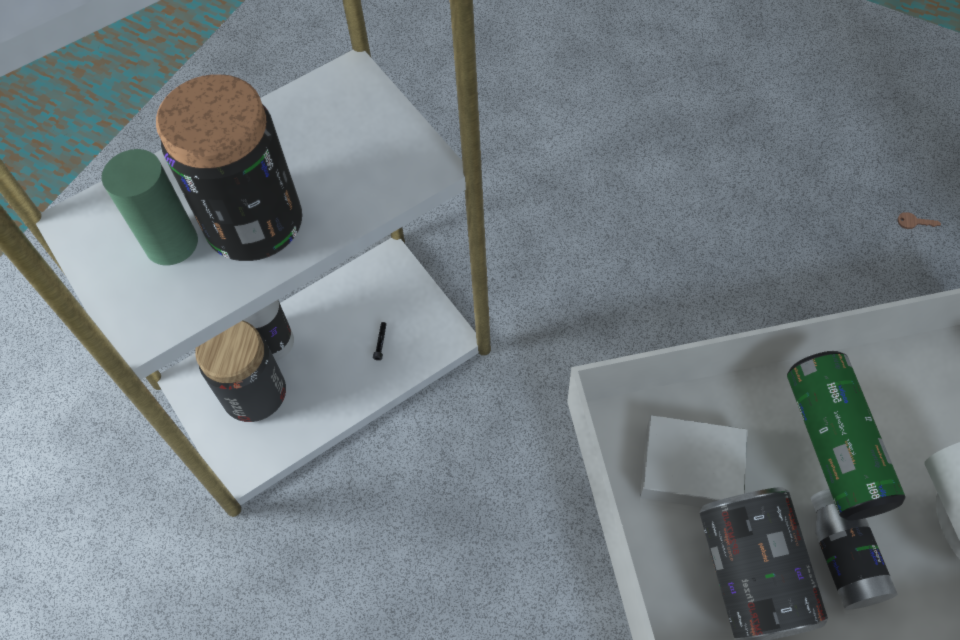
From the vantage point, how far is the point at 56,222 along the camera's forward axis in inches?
27.03

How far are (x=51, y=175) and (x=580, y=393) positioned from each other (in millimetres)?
1600

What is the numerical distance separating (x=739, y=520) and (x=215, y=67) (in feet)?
2.57

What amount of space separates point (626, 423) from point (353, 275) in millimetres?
308

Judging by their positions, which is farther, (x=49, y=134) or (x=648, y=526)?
(x=49, y=134)

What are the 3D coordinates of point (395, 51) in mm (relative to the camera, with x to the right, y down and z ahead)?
(-99, -316, 1135)

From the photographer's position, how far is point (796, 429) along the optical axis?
88.7 cm

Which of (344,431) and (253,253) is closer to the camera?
(253,253)

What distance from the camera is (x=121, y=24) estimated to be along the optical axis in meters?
2.24

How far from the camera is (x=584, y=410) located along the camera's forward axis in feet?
2.71

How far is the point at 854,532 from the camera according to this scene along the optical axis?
0.80m

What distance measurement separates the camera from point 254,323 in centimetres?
85.9

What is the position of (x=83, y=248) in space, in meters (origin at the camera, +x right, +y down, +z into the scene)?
(-0.278, -0.050, 0.675)

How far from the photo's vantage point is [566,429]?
2.946 feet

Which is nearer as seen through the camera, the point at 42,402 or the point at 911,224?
the point at 42,402

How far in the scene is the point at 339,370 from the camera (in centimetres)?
91.9

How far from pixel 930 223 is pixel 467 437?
0.53m
